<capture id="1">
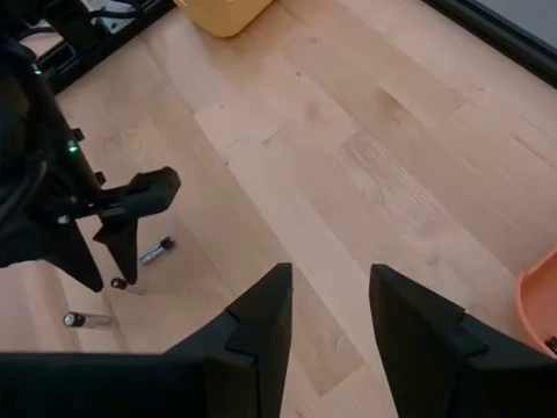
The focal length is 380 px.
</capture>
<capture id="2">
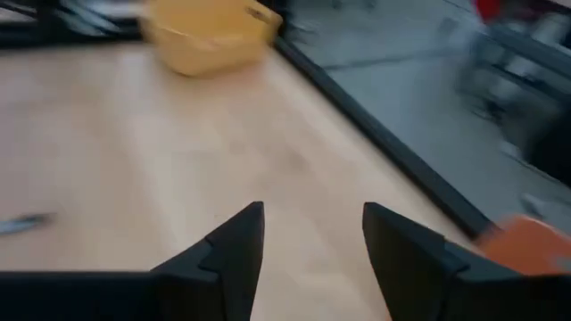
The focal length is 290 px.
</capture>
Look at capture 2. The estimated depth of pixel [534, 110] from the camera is 95.1 in.
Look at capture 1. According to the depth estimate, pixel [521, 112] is 13.6 in from the camera.
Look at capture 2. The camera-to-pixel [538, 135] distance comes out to 76.7 in.
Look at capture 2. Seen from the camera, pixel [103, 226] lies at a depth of 10.8 in.
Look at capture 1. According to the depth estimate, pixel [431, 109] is 14.8 in from the camera.
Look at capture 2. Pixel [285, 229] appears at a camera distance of 12.0 in.
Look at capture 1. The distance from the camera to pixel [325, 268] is 13.8 in.
